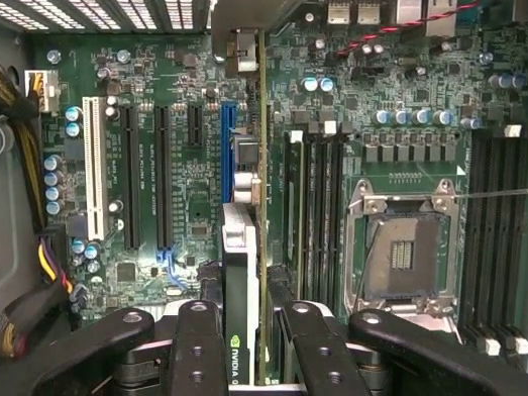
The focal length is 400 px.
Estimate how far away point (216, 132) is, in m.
0.249
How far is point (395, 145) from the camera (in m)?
0.252
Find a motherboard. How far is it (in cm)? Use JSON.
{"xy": [377, 127], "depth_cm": 25.4}
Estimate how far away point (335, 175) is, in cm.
25.2
